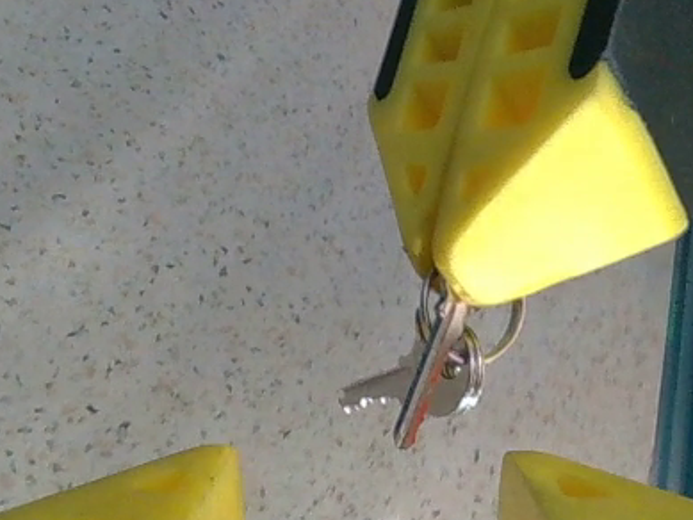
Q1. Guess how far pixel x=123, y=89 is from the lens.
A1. 28.2 centimeters.

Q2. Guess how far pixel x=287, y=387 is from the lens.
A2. 26.2 centimeters.

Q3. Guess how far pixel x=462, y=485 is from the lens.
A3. 28.3 centimeters.

